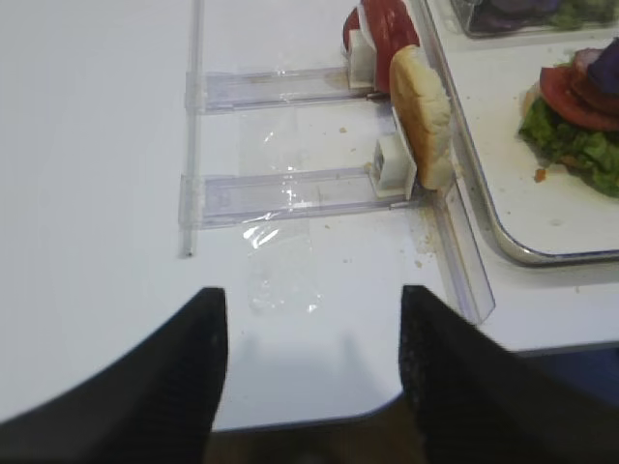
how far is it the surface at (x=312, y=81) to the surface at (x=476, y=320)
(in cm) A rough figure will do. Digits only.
22
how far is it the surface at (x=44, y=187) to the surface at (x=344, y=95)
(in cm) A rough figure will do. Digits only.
23
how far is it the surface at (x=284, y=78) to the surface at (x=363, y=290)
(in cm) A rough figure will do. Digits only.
19
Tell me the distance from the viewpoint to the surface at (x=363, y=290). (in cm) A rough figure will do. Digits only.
29
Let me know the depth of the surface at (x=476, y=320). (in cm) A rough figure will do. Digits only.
28
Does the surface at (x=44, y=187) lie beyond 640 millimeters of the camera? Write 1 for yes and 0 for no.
0
